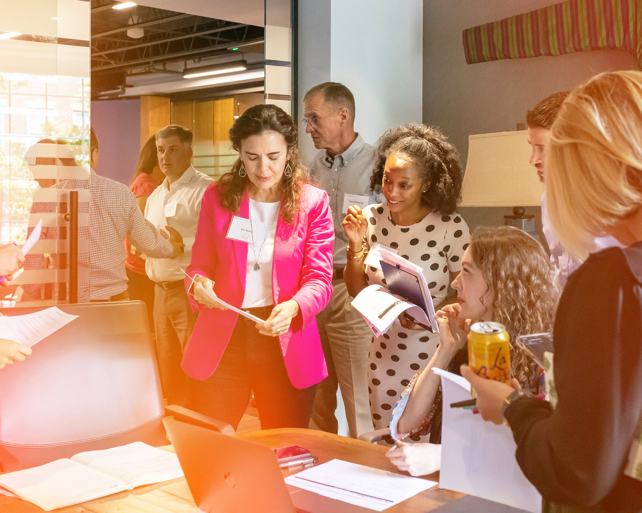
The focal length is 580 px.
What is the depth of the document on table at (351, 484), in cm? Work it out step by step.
Endpoints: (285, 478), (436, 483)
Physical span ≈ 31.5 cm
Span in the image = √((436 − 285)² + (483 − 478)²) = 151 px
Depth = focal length × physical span ÷ span in the image = 580 × 31.5 ÷ 151 = 121.0 cm
